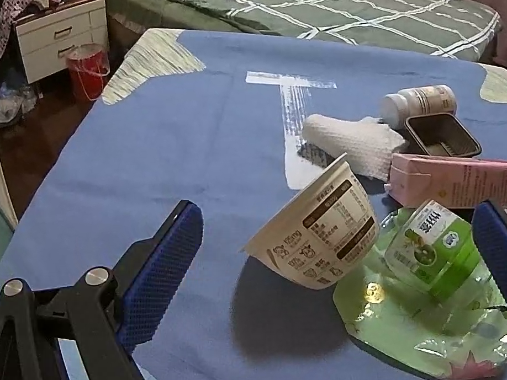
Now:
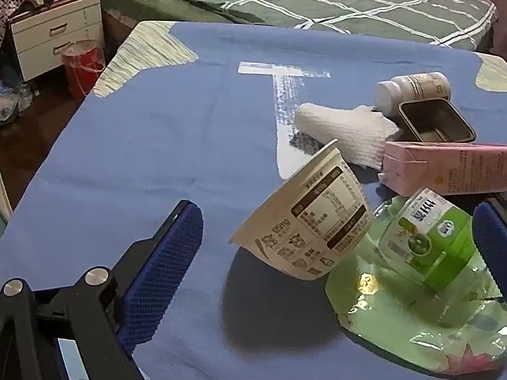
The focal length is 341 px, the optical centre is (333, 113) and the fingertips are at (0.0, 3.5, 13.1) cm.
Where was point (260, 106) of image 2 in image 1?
[267, 116]
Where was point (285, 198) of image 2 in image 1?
[297, 211]
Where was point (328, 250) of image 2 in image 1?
[337, 261]
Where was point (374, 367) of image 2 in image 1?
[379, 372]
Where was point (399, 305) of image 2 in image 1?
[404, 313]
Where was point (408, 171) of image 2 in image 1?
[412, 183]
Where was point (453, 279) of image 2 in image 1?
[457, 288]
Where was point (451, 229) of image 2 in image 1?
[456, 240]
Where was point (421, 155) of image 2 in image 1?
[425, 168]
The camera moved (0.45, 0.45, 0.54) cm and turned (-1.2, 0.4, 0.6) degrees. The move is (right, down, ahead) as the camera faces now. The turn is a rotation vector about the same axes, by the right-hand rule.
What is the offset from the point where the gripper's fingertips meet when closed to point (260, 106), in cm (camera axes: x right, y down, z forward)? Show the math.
Same point in image 1: (267, 116)
Lens distortion: small
Without the rotation = (267, 116) rotated by (1.2, -0.4, -0.6) degrees = (265, 110)
Disparity in x = 265 - 260 = 5 px, too small to triangulate
Depth by eye ≈ 37.0 cm
Right of the camera = (x - centre x) * depth / focal length = (260 - 333) * 37.0 / 341 = -7.9 cm
Down from the camera = (y - centre y) * depth / focal length = (106 - 113) * 37.0 / 341 = -0.8 cm
Offset = (right, down, depth) - fingertips = (-7.9, -0.8, 37.0) - (0.0, 3.5, 13.1) = (-7.9, -4.3, 23.9) cm
Between the fingers? no
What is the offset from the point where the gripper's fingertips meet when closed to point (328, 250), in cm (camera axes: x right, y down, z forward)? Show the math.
Same point in image 1: (337, 261)
Lens distortion: small
Without the rotation = (337, 261) rotated by (1.2, -0.4, -0.6) degrees = (336, 253)
Disparity in x = 336 - 328 = 8 px, too small to triangulate
Depth by eye ≈ 17.5 cm
Right of the camera ≈ -0.3 cm
Down from the camera ≈ 7.5 cm
Offset = (right, down, depth) - fingertips = (-0.3, 7.5, 17.5) - (0.0, 3.5, 13.1) = (-0.3, 4.0, 4.4) cm
Between the fingers? no
